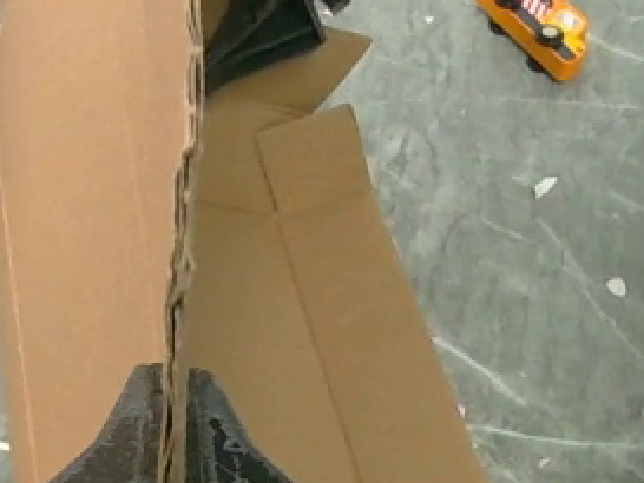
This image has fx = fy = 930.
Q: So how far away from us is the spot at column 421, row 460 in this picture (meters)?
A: 0.463m, roughly.
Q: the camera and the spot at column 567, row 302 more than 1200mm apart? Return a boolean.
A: False
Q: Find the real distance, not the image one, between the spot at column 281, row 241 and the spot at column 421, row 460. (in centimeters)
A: Around 14.2cm.
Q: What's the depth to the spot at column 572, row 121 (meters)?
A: I'd estimate 0.558m.
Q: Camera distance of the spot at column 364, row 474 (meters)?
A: I'd say 0.461m.
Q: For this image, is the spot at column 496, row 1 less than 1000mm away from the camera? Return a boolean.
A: True
